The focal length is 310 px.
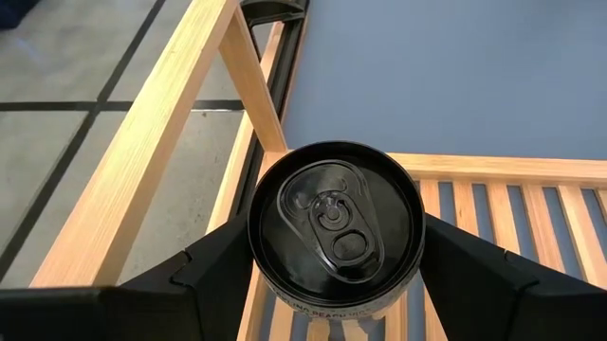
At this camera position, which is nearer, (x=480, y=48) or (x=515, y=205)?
(x=515, y=205)

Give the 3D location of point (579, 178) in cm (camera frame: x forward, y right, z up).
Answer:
(23.1, 20.9, -0.4)

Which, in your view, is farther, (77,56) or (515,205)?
(77,56)

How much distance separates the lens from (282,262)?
0.298ft

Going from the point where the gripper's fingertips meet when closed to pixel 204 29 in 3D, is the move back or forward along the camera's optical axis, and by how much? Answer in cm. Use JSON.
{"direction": "forward", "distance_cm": 2.7}

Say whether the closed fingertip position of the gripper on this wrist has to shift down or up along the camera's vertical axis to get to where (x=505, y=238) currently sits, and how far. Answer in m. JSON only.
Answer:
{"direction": "down", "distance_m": 0.030}

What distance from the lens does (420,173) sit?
0.836 ft

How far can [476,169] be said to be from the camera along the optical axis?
0.245 meters

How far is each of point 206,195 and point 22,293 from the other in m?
1.298

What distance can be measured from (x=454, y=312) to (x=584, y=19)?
449 mm

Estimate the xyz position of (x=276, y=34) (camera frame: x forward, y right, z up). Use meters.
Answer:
(0.403, -0.039, 0.182)

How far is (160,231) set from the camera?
3.981 ft

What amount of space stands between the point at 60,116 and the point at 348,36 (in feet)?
6.407

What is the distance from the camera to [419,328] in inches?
7.98

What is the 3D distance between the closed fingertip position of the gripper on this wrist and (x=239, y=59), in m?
0.130

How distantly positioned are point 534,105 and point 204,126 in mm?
1401

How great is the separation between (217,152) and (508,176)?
50.42 inches

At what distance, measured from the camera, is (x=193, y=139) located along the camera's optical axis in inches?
57.26

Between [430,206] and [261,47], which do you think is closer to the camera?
[430,206]

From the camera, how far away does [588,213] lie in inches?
9.12

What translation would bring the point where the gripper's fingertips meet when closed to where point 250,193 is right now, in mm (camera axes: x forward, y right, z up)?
(154, -58, 1)

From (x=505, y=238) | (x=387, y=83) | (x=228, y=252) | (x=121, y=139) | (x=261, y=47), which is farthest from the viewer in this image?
(x=261, y=47)

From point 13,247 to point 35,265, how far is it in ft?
0.549

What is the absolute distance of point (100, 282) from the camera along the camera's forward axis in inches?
3.38

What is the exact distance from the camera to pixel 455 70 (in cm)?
33.9

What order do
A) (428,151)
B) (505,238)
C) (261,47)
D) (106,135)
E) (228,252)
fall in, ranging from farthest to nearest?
(106,135) > (261,47) > (428,151) > (505,238) > (228,252)

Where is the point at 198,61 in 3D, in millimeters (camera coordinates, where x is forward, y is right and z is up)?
(127, -45, 47)
